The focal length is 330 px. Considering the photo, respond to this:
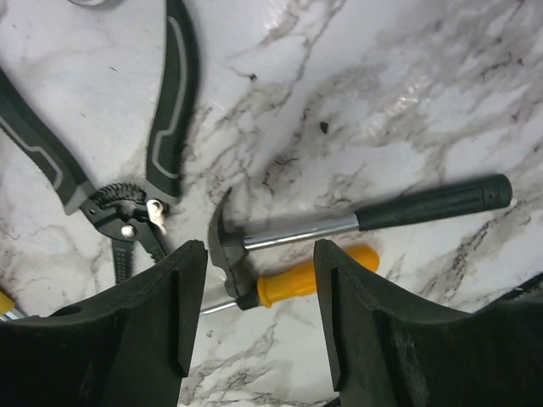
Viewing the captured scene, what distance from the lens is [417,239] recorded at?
19.7 cm

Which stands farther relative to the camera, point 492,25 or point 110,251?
point 110,251

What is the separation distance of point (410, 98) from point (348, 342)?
129mm

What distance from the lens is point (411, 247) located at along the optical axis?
0.653 feet

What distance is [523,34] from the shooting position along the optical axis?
6.06 inches

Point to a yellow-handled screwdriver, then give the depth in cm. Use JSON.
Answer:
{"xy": [291, 282], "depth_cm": 19.8}

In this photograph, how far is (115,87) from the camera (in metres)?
0.173

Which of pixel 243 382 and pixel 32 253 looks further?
pixel 243 382

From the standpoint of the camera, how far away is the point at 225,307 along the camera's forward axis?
0.732 ft

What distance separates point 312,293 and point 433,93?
0.136 metres

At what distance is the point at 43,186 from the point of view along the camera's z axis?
0.648 ft

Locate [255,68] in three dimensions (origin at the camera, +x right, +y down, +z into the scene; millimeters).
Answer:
(-9, -69, 166)

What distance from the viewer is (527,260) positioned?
19.8cm

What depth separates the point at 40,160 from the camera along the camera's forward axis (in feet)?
0.590

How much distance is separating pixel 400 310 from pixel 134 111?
0.164 meters

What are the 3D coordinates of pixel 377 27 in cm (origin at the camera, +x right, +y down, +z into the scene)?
(4.9, -8.4, 15.6)

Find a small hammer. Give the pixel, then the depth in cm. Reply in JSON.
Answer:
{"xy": [365, 216], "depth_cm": 18.4}

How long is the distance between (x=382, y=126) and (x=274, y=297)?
11.4 centimetres

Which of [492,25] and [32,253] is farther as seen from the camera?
[32,253]
